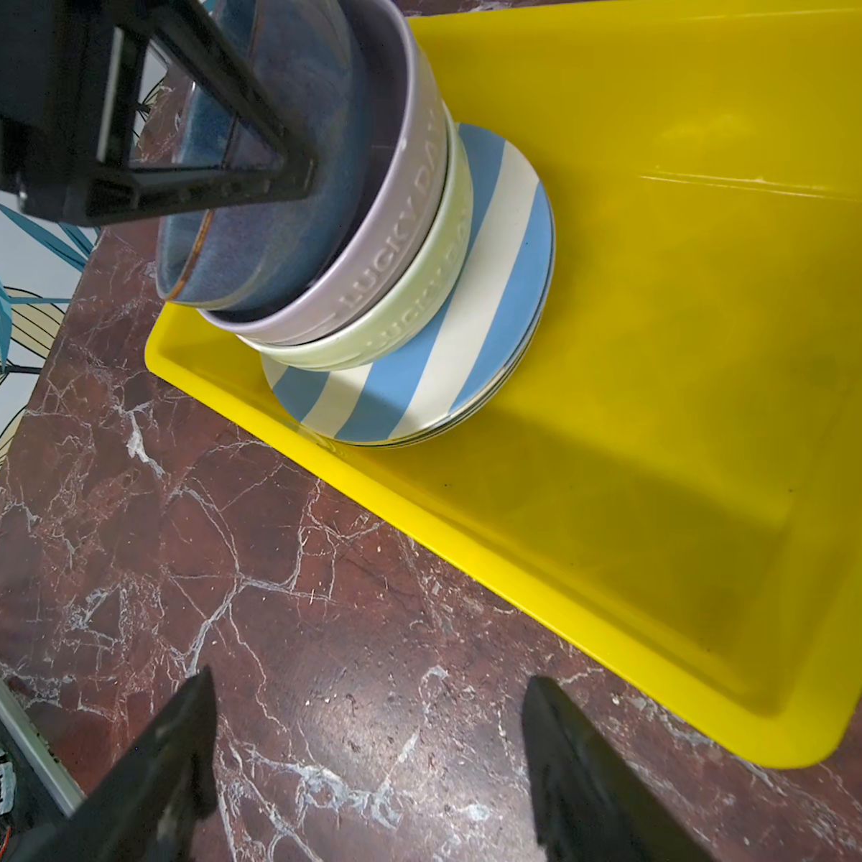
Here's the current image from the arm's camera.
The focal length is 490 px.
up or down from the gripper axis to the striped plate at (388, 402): down
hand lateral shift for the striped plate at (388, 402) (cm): 1.8 to the right
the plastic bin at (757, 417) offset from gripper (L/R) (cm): 19.2 to the right
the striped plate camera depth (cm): 28.7
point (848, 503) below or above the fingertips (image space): above
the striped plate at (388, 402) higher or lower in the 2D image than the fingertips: higher
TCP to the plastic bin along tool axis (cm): 14.5
